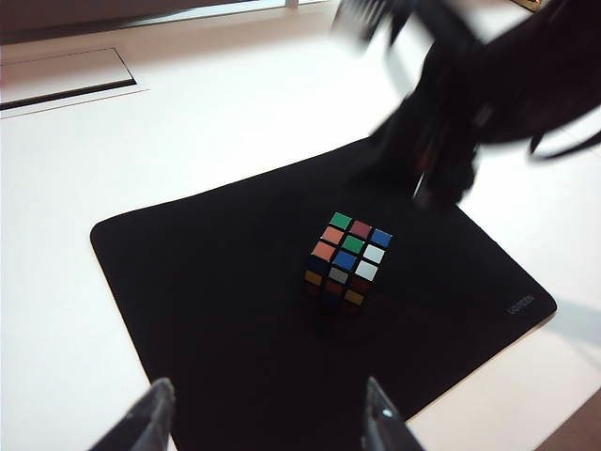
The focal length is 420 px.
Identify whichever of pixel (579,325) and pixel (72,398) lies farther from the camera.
Farther: pixel (579,325)

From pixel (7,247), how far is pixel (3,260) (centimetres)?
I get 1.4 centimeters.

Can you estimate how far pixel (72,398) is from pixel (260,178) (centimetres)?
Best guess: 27.1 centimeters.

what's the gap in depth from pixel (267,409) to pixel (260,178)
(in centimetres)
I'd say 15.3 centimeters.

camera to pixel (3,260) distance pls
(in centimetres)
Looks like 36.9 centimeters.

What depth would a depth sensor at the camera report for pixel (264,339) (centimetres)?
Roughly 35.7 centimeters from the viewpoint.

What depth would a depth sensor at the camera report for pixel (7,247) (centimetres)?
37.8 centimeters.

